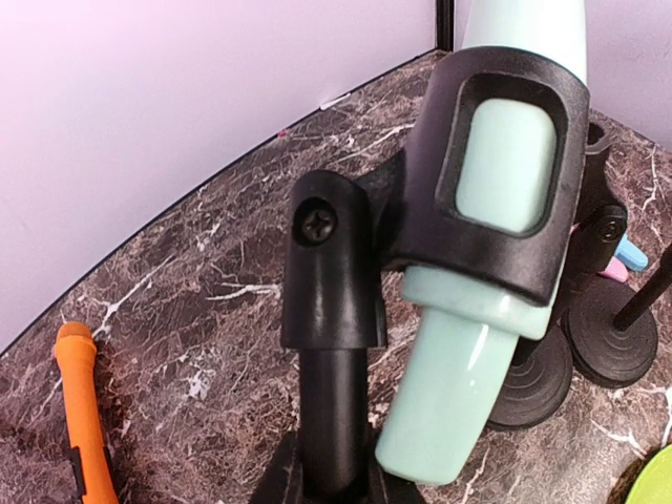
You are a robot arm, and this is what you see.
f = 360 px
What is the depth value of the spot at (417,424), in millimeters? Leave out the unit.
60
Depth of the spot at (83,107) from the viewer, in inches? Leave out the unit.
13.1
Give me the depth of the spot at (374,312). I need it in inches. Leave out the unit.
2.8
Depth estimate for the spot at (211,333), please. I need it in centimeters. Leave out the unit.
33.6
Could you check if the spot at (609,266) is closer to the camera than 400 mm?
Yes.
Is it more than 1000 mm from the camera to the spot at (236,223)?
No.
